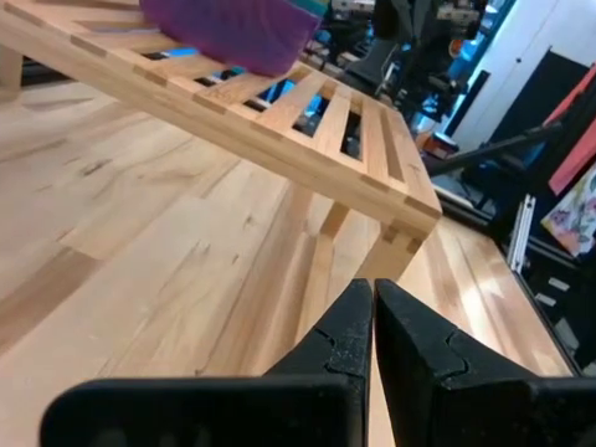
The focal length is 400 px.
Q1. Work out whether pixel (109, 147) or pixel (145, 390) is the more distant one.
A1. Pixel (109, 147) lies farther out.

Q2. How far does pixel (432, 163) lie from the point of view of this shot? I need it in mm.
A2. Around 745 mm.

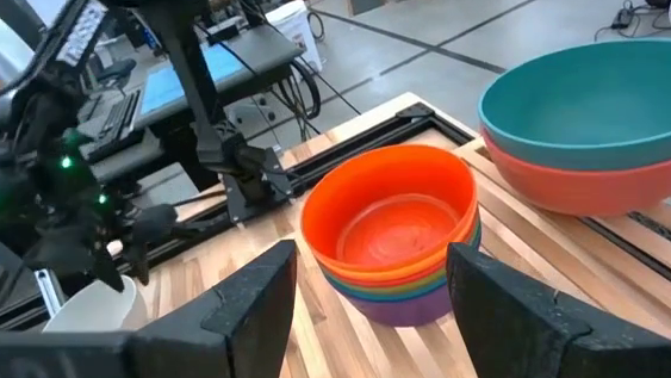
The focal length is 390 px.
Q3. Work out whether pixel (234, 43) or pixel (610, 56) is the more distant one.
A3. Pixel (234, 43) lies farther out.

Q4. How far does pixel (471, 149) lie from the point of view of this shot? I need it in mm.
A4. Around 416 mm.

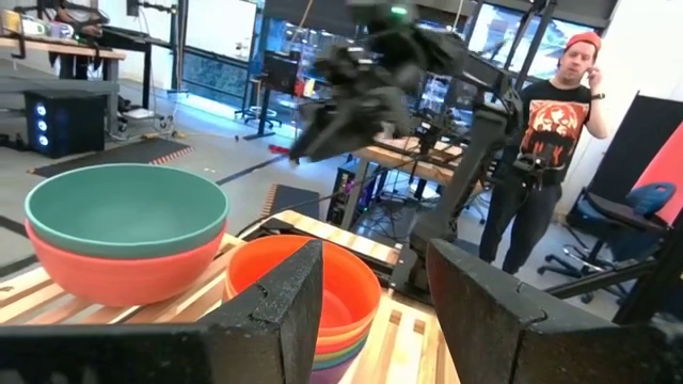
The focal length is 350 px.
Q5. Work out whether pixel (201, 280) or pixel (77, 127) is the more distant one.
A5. Pixel (77, 127) lies farther out.

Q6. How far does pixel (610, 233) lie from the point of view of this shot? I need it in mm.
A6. Around 3210 mm.

